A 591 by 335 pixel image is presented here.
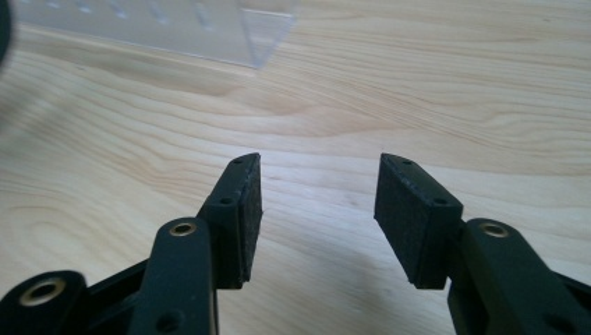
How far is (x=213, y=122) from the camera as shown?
0.187 meters

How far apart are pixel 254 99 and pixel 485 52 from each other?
0.489ft

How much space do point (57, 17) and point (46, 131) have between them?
4.62 inches

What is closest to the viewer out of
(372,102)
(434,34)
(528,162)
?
(528,162)

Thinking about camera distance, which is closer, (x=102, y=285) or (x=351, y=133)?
(x=102, y=285)

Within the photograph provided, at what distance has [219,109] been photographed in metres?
0.192

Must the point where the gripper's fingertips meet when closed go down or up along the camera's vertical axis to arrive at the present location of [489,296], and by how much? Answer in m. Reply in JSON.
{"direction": "down", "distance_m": 0.017}

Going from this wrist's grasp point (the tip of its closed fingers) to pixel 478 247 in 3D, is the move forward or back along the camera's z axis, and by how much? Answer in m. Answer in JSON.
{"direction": "back", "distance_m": 0.049}

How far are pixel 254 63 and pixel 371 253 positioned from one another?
5.66 inches

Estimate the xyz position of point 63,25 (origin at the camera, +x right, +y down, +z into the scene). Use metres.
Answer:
(-0.201, -0.122, 0.260)

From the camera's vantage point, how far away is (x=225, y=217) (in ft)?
0.240

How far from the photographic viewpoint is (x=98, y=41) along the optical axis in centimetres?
25.4

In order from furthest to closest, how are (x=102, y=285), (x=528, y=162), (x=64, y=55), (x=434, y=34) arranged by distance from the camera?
(x=64, y=55), (x=434, y=34), (x=528, y=162), (x=102, y=285)

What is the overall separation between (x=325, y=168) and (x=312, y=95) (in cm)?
5.3

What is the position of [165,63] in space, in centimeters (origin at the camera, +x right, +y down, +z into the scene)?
(-9.7, -7.7, 22.5)

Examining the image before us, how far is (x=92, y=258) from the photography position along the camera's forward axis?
0.490ft

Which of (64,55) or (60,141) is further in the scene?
(64,55)

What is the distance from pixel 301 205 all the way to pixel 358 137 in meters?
0.050

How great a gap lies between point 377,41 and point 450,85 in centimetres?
6.1

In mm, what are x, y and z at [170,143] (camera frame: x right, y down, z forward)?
(-75, -15, 183)

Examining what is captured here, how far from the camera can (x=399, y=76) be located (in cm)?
18.8

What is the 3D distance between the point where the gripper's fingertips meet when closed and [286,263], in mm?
45

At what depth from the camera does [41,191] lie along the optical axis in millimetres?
177

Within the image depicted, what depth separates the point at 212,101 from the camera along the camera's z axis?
0.197m

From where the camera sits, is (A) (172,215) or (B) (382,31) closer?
(A) (172,215)

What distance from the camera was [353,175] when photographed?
0.155m

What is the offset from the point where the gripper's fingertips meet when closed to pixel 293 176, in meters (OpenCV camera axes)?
(-0.010, -0.002, 0.047)
